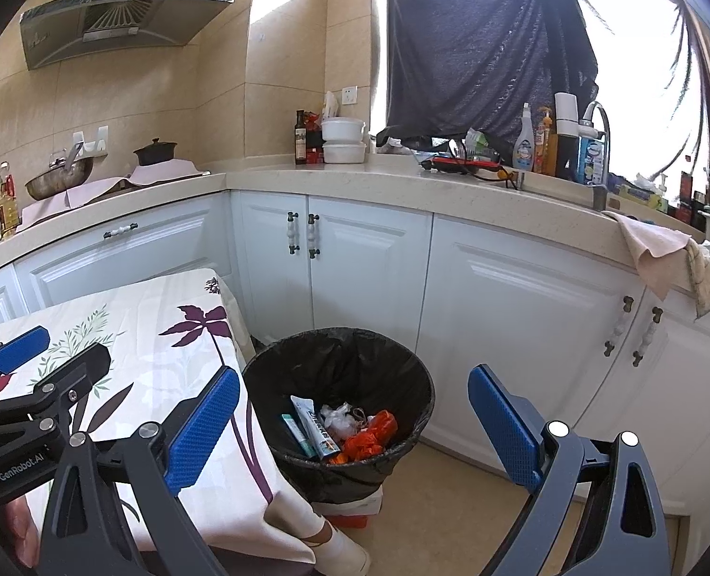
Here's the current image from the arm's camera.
- can see the black liner: true
- beige counter in view: true
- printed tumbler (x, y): printed tumbler not found
- closer to viewer point (x=454, y=388) vs point (x=467, y=263): point (x=467, y=263)
